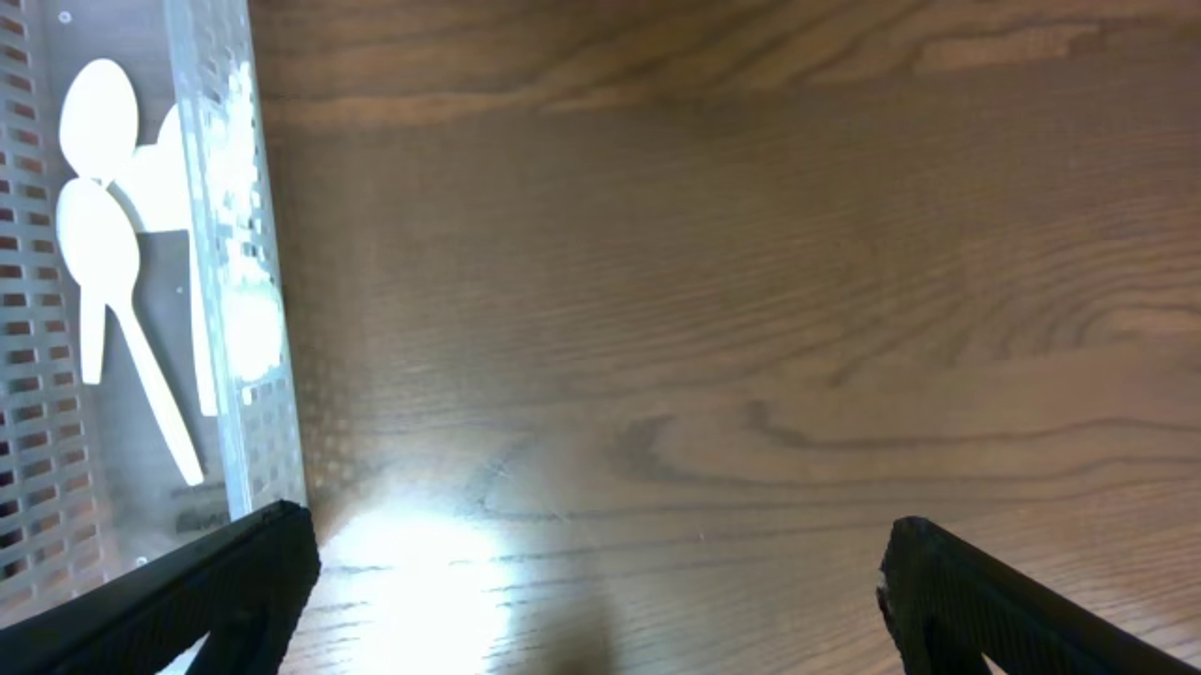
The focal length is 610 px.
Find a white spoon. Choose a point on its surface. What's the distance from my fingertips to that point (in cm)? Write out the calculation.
Where the fingertips would meet: at (593, 558), depth ≈ 9.5 cm
White spoon: at (98, 242), depth ≈ 31.2 cm
Ahead = object depth - fingertip depth = 31.2 - 9.5 = 21.7 cm
Right of the fingertips ≈ -25.6 cm
Down from the fingertips ≈ -8.2 cm
Total distance = sqrt(ahead^2 + right^2 + down^2) = sqrt(21.7^2 + (-25.6)^2 + (-8.2)^2) = 34.5 cm
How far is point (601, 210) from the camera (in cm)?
34.6
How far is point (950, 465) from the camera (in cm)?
37.3
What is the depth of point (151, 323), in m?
0.322
